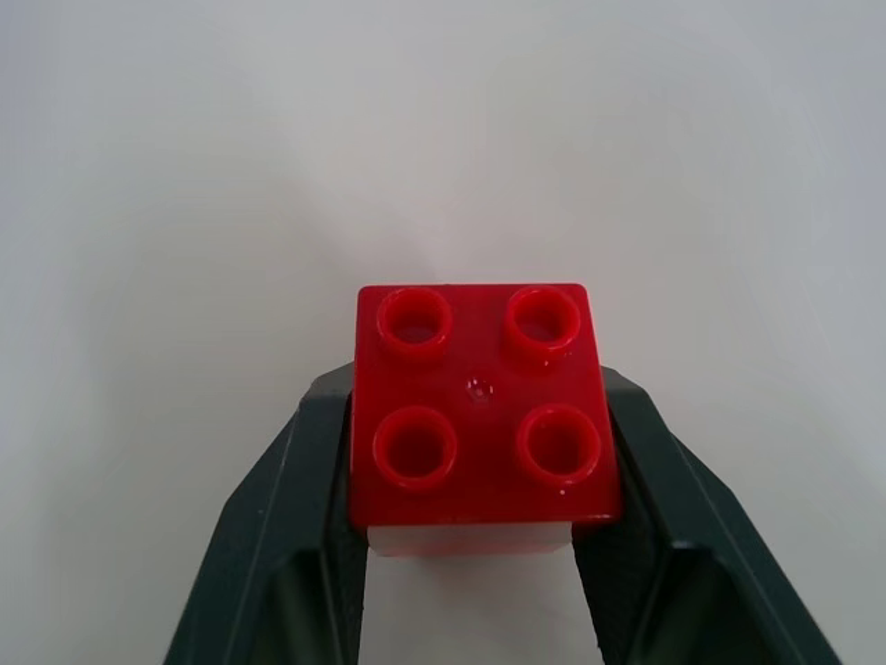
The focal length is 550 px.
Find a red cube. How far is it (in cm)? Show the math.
Location: (485, 453)
Edge pixels: (352, 420), (608, 417)
Apparent size = sqrt((608 - 352)^2 + (420 - 417)^2) = 256 px
Actual size ≈ 3.2 cm
Distance from the camera = focal length * actual size / apparent size = 550 * 3.2 / 256 = 6.9 cm
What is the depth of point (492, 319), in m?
0.073
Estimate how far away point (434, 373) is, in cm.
7.0
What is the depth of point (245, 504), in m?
0.061
